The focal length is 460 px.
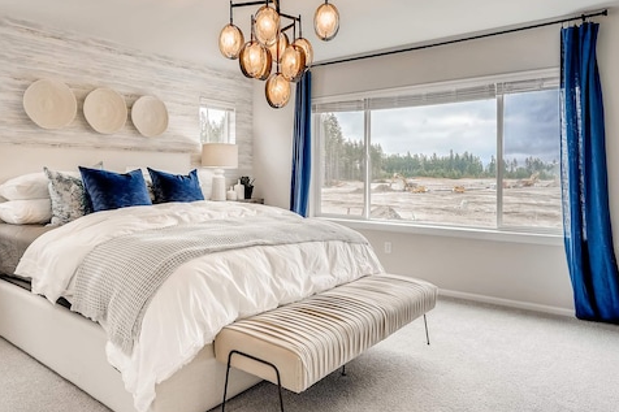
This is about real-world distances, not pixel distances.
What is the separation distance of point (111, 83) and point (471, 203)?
12.2ft

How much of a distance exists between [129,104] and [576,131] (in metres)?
4.11

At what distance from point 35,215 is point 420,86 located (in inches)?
145

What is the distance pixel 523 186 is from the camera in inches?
167

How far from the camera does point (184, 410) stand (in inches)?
84.0

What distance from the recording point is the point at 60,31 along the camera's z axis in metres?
3.92

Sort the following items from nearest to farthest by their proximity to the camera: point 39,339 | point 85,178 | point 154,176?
1. point 39,339
2. point 85,178
3. point 154,176

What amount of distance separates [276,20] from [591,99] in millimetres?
2680

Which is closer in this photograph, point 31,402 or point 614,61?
point 31,402

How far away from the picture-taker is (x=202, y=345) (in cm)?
204

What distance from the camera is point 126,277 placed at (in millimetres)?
2188

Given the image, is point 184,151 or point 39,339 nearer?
point 39,339

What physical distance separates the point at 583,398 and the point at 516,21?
292 cm

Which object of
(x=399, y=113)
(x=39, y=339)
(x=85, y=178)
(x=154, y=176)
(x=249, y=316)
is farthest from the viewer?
(x=399, y=113)

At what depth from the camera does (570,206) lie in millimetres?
3811

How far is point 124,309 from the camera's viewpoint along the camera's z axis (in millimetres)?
2105

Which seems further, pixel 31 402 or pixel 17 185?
pixel 17 185

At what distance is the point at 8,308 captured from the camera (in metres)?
3.06

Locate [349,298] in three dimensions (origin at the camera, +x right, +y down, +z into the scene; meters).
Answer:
(0.22, 0.52, 2.63)

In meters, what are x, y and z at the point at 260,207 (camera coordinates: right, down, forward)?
(-0.40, 0.01, 3.73)

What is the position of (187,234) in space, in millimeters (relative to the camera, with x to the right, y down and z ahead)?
(-699, 162, 2593)

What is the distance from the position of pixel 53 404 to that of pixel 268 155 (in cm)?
394

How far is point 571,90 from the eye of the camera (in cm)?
376
